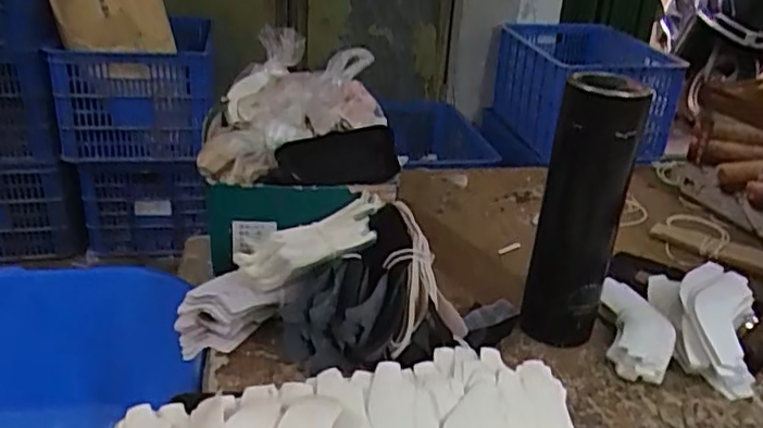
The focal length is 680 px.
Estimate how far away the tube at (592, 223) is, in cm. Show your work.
Edge pixels: (613, 74), (545, 344)
Physical size ≈ 23.1 cm
Apparent size = √((613 - 545)² + (344 - 74)²) = 278 px
Distance from the camera = focal length × physical size / apparent size = 680 × 23.1 / 278 = 56.5 cm
